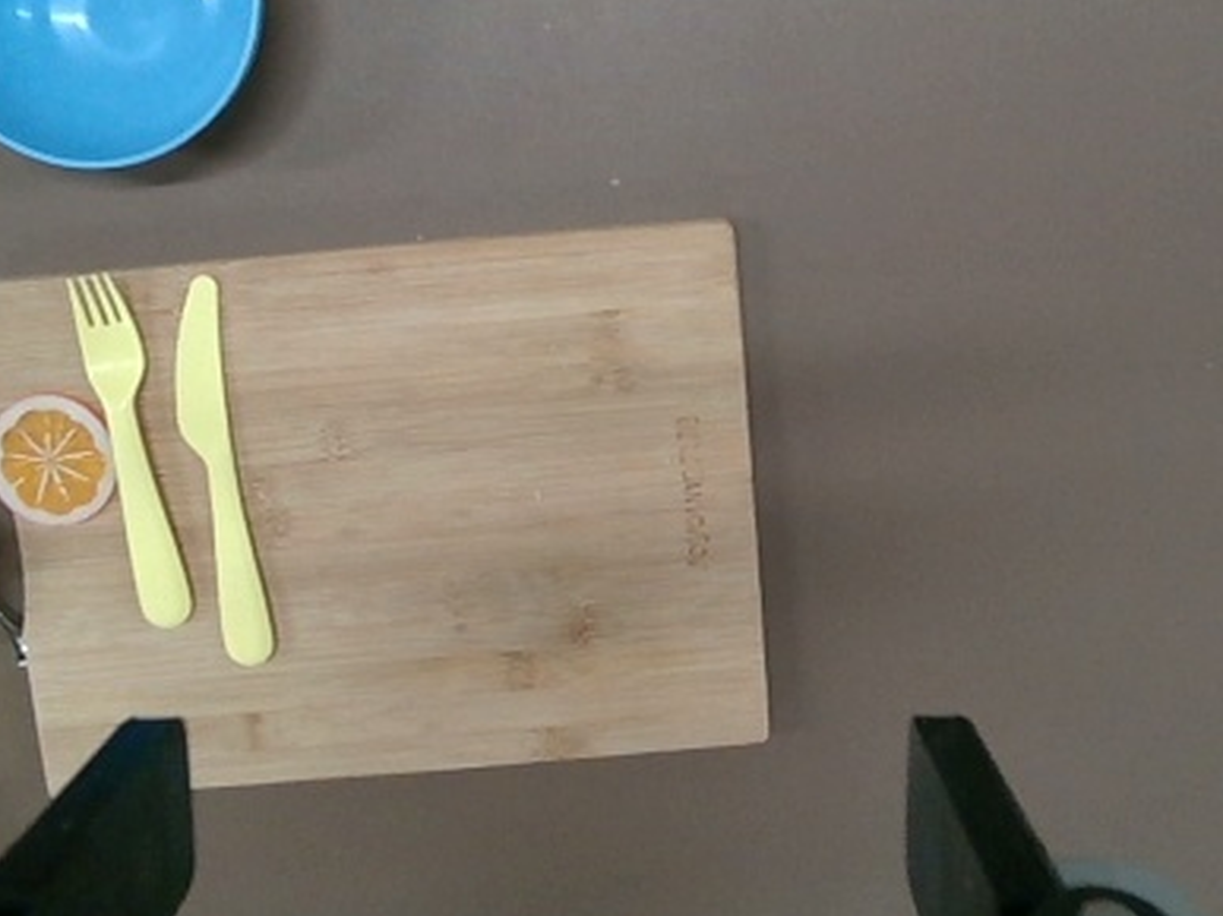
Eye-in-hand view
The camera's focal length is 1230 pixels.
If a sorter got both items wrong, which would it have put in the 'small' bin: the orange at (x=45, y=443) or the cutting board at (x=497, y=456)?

The cutting board.

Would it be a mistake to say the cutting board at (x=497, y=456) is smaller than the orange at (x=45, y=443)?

Yes.

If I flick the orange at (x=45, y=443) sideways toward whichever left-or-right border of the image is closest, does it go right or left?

Left.

